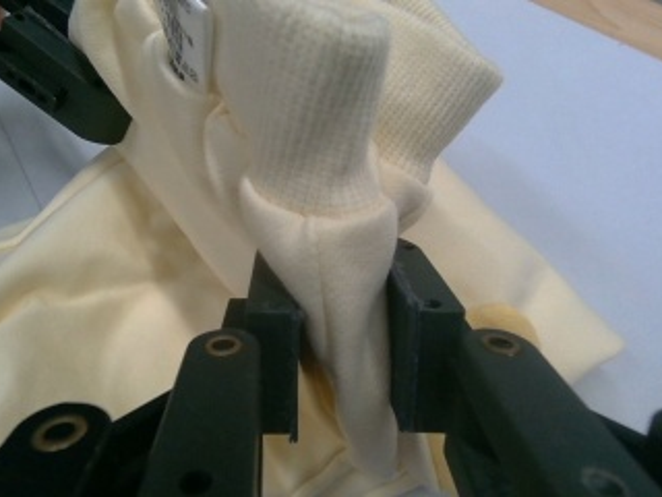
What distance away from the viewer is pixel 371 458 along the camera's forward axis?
93 mm

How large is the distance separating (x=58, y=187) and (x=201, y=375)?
0.589ft

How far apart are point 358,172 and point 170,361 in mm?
88

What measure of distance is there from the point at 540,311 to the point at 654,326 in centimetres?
4.7

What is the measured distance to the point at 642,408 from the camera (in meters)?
0.15

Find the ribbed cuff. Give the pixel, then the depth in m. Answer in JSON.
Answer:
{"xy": [311, 114], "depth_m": 0.068}

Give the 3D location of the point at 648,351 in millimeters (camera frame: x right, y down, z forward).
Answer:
(106, 34, 159)

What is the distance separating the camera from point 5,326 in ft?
0.40

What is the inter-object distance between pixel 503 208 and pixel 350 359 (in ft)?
0.44

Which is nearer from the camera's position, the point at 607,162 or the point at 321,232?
the point at 321,232

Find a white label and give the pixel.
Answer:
[189,40]

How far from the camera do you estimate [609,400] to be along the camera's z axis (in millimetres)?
148

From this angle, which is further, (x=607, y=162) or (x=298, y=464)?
(x=607, y=162)

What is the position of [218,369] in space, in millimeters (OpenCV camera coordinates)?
(-16, 17, 61)

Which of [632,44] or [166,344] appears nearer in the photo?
[166,344]

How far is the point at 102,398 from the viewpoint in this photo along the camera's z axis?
12.2cm

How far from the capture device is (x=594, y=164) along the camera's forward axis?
209mm

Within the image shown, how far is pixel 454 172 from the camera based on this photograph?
7.62 inches

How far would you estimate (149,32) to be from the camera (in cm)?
9.3
